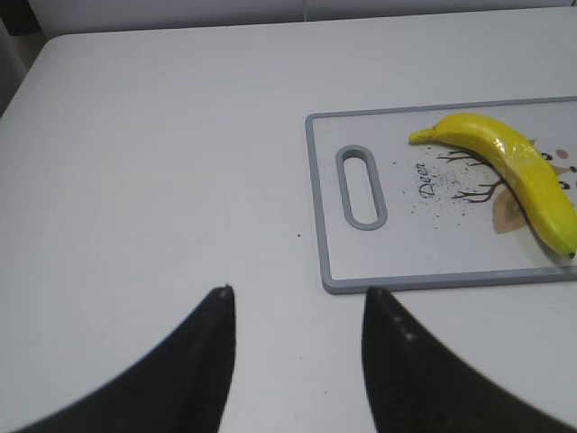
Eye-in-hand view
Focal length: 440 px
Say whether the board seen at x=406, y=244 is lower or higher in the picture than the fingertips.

Higher.

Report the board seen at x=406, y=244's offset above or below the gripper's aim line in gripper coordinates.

Down: 4.0 inches.

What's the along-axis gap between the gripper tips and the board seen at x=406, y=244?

10.1 inches.

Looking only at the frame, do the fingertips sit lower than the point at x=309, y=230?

Yes.

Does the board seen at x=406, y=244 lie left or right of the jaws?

Right.

